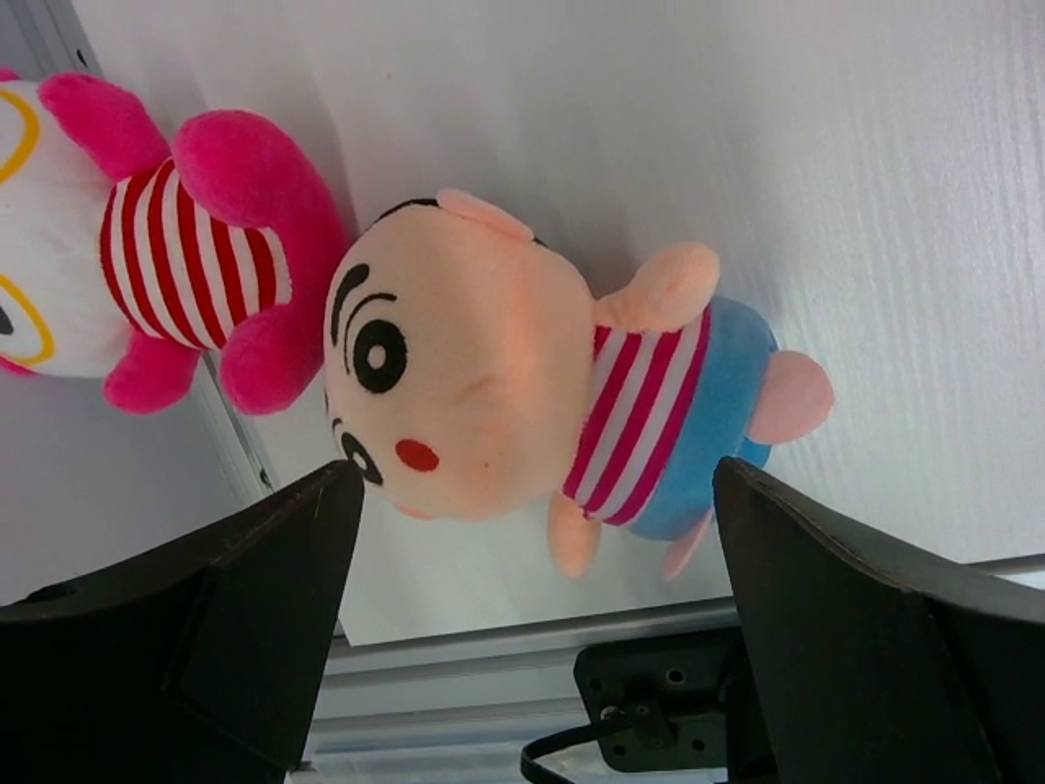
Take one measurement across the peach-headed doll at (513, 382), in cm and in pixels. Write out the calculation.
Real span: about 14.7 cm
Edges: (326, 341), (781, 442)
Span in the image = sqrt((781 - 326)^2 + (442 - 341)^2) = 466 px
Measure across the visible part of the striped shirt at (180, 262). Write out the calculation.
Real span: about 6.6 cm
Edges: (107, 211), (254, 314)
Span in the image = sqrt((254 - 107)^2 + (314 - 211)^2) = 179 px
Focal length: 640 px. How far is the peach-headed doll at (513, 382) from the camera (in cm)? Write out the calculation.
Depth = focal length * real span / span in the image = 640 * 14.7 / 466 = 20.2 cm
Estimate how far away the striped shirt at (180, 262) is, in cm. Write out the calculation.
Depth = focal length * real span / span in the image = 640 * 6.6 / 179 = 23.6 cm
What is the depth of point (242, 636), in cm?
9.1
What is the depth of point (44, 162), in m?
0.238
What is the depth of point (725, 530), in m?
0.140
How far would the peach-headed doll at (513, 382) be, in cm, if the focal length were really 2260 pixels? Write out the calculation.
Depth = focal length * real span / span in the image = 2260 * 14.7 / 466 = 71.3 cm
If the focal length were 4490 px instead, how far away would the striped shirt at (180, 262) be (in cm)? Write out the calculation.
Depth = focal length * real span / span in the image = 4490 * 6.6 / 179 = 165.6 cm
